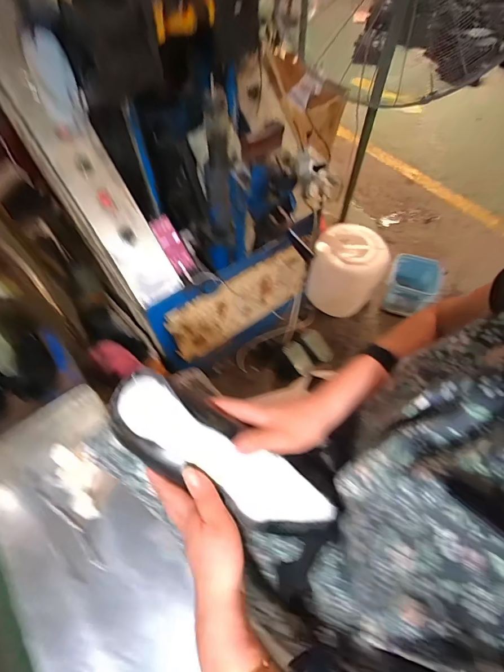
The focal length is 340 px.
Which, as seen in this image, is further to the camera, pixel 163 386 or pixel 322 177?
pixel 322 177

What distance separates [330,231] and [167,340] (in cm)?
84.5

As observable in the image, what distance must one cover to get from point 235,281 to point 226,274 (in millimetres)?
65

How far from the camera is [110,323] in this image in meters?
1.146

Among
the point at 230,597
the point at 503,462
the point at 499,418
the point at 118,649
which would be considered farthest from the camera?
the point at 118,649

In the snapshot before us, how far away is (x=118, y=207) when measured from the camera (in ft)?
2.842

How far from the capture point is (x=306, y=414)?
387 mm

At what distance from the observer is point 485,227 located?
198.7 centimetres

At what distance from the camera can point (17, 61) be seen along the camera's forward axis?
739mm

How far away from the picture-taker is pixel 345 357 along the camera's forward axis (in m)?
1.458

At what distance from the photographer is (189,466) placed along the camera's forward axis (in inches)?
13.45

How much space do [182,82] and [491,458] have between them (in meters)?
1.196

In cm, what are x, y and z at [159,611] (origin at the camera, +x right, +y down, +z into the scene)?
(-13.2, 39.4, 48.0)

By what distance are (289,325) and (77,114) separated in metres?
1.068

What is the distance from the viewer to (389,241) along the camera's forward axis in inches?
74.82

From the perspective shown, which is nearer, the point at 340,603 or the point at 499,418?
the point at 499,418

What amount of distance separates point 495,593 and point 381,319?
1556 millimetres

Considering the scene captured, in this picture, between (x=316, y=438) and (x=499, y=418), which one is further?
(x=316, y=438)

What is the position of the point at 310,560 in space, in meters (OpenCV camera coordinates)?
(0.068, 0.260, 0.389)

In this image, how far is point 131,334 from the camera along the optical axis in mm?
1173

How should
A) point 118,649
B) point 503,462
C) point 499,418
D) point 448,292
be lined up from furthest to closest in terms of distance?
point 448,292, point 118,649, point 499,418, point 503,462

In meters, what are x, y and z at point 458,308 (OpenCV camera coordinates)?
(0.266, -0.036, 0.433)

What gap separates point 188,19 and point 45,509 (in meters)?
0.939
